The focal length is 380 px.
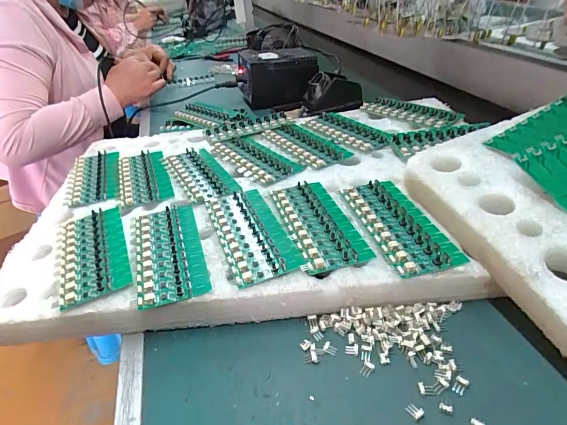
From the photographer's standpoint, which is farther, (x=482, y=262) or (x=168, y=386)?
(x=482, y=262)

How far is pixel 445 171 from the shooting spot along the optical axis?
38.7 centimetres

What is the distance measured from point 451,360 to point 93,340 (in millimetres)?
1168

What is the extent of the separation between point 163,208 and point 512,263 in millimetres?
335

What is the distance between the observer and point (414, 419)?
0.265 m

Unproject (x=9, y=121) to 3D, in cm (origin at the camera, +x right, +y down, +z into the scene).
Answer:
(-50.5, -16.8, 66.7)

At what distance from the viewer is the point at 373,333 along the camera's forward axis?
31.7 cm

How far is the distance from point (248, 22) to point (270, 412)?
147.6 cm

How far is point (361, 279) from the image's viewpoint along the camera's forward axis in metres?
0.324

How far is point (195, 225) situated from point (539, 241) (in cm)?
30.5

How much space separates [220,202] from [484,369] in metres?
0.284

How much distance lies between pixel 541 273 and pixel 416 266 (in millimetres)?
85

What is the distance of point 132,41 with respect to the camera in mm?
1624

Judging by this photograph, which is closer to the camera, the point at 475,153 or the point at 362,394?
the point at 362,394

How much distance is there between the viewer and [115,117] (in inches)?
30.75

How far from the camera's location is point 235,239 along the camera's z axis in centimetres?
36.9

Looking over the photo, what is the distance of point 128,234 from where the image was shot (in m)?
0.390

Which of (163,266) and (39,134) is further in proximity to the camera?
(39,134)

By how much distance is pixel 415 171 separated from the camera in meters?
0.403

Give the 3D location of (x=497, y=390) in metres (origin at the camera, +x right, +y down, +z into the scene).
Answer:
(0.147, 0.123, 0.278)

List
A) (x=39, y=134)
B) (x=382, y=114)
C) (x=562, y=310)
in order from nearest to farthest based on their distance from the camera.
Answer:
(x=562, y=310) < (x=382, y=114) < (x=39, y=134)

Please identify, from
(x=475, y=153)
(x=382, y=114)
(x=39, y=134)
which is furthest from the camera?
(x=39, y=134)

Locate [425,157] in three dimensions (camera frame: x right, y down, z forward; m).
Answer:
(0.148, -0.058, 0.410)
